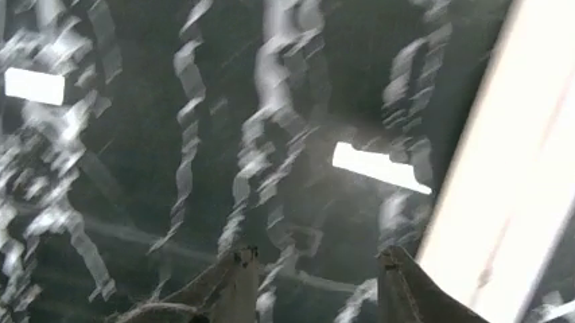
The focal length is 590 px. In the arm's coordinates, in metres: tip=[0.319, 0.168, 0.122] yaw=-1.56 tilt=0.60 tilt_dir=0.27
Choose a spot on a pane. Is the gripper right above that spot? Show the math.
Pane: pixel (182, 45)
Spot straight below the gripper: (365, 157)
Gap right in the image ≈ -0.078 m
Gap up in the image ≈ 0.047 m
Image right, in the arm's axes = (cos(yaw), sin(yaw)) = (cos(-1.56), sin(-1.56)) = (0.011, -1.000)
Image up, in the arm's axes = (-sin(yaw), cos(yaw)) = (1.000, 0.011)
Move = gap right × image right + gap up × image up = -0.078 × (0.011, -1.000) + 0.047 × (1.000, 0.011) = (0.046, 0.079) m
Goal = tip + move = (0.319, 0.168) + (0.046, 0.079) = (0.365, 0.247) m
Distance to move = √(0.046² + 0.079²) = 0.091 m
Lined up (within 0.02 m)? 0.091 ≥ 0.02, so no
